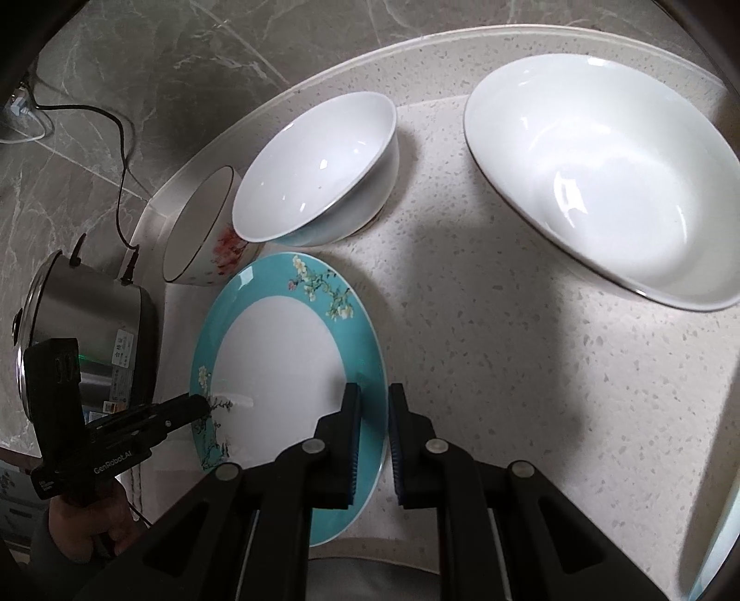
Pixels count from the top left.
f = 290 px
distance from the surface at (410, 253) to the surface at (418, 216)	2.7 centimetres
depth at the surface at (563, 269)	11.7 centimetres
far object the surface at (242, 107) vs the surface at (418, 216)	the surface at (242, 107)
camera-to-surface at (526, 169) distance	12.9 centimetres
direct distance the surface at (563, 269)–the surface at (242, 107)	36.2 centimetres
